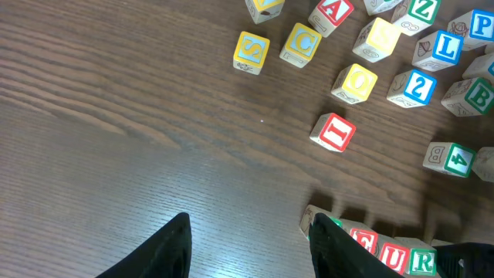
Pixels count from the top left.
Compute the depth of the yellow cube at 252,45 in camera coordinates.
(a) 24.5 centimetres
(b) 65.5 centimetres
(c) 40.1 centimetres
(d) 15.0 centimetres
(a)
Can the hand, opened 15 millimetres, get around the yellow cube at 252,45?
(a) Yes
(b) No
(b)
